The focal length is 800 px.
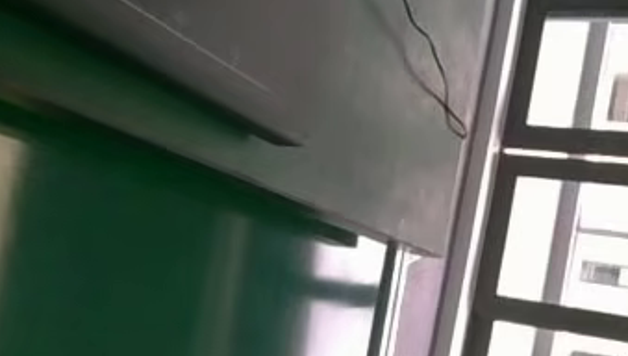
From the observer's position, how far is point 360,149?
2.157 feet

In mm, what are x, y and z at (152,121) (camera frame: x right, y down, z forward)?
(-89, -30, 459)

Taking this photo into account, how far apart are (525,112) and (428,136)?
1912mm

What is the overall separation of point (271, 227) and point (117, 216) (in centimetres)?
17.0

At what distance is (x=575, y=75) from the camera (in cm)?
256.4

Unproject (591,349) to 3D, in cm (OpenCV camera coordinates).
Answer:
(84.7, 51.8, 233.5)

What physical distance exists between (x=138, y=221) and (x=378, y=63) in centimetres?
24.2

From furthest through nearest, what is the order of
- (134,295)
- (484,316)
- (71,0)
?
(484,316) > (134,295) > (71,0)

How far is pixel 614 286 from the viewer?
2.35 metres

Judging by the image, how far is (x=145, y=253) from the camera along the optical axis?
53.0 centimetres

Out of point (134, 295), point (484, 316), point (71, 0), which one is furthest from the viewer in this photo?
point (484, 316)

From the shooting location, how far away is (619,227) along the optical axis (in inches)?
94.08

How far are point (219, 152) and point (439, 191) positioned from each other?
0.37 m

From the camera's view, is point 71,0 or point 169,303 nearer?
point 71,0

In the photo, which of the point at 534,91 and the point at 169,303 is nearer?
the point at 169,303

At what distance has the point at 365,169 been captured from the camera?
67.5 centimetres

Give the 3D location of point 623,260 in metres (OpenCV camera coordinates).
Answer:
(0.940, 0.248, 2.358)

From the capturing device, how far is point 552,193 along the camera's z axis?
2504mm

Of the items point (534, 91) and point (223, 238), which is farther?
point (534, 91)

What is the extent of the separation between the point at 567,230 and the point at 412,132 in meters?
1.87

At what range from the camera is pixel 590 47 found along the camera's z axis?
256.2 centimetres

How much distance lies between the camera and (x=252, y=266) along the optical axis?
634 millimetres

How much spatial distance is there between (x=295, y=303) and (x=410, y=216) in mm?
149
